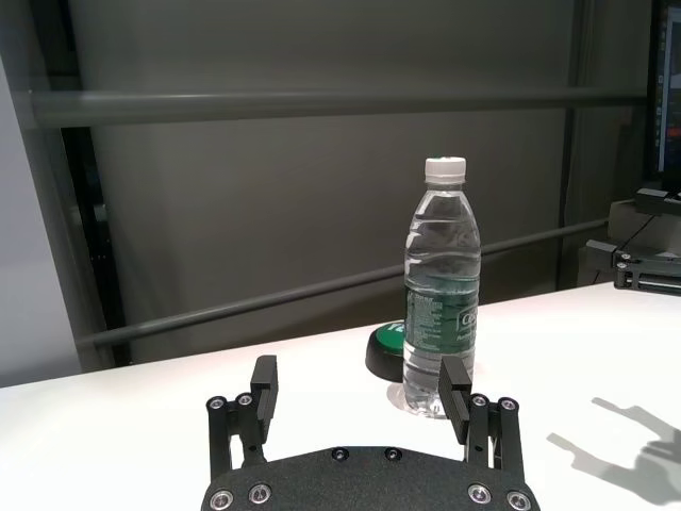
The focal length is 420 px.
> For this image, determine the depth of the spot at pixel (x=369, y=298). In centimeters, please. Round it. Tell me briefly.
The spot at pixel (x=369, y=298) sits about 109cm away.
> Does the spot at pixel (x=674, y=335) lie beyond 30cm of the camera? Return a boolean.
True
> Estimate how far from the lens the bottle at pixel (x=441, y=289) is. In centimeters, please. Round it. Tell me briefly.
Roughly 33cm from the viewpoint.
